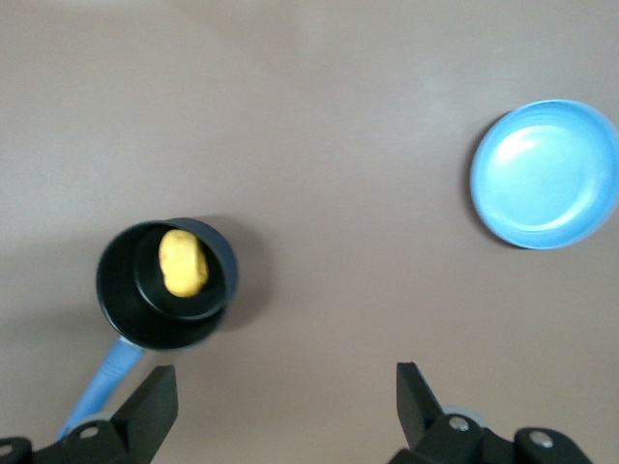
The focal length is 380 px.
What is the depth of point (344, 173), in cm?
52.2
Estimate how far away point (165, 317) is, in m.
0.536
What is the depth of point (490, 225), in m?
0.509
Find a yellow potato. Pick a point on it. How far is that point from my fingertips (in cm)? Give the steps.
Where the fingertips would meet: pixel (287, 369), depth ≈ 16.4 cm
Yellow potato: pixel (184, 265), depth ≈ 49.2 cm
Forward = object depth − fingertip depth = 49.2 − 16.4 = 32.8 cm
Right of the fingertips ≈ -15.7 cm
Down from the fingertips ≈ -1.8 cm
Distance = √(forward² + right² + down²) = √(32.8² + (-15.7)² + (-1.8)²) = 36.4 cm
